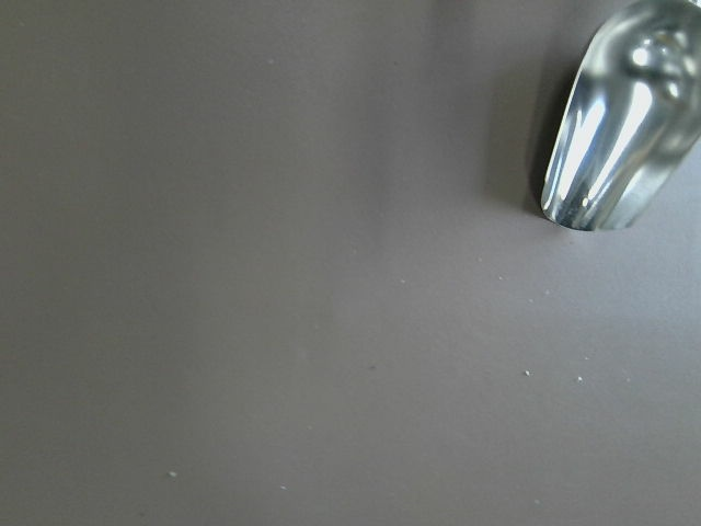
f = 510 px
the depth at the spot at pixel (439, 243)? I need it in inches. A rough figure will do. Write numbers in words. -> thirteen inches
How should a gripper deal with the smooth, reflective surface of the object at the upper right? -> It should grip firmly and steadily, since the smooth surface could slip.
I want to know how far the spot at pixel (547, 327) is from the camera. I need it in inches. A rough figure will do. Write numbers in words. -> fourteen inches
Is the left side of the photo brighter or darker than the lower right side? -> The left side is darker than the lower right side.
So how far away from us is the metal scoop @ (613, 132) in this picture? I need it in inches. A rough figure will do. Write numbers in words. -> thirteen inches
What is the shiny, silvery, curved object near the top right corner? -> It looks like a metal scoop.
